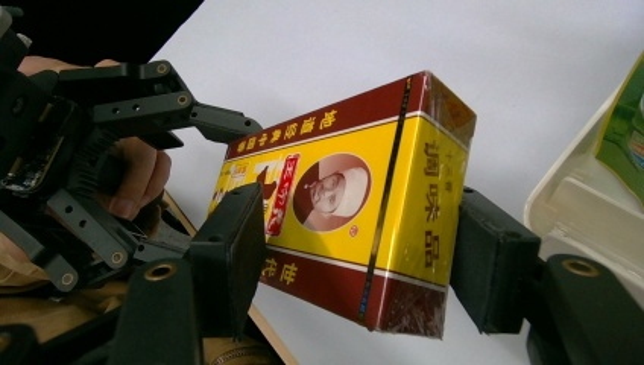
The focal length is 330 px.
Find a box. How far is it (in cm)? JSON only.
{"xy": [368, 155], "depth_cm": 8.6}
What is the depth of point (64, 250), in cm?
14.6
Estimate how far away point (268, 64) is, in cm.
39.1
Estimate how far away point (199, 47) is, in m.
0.466
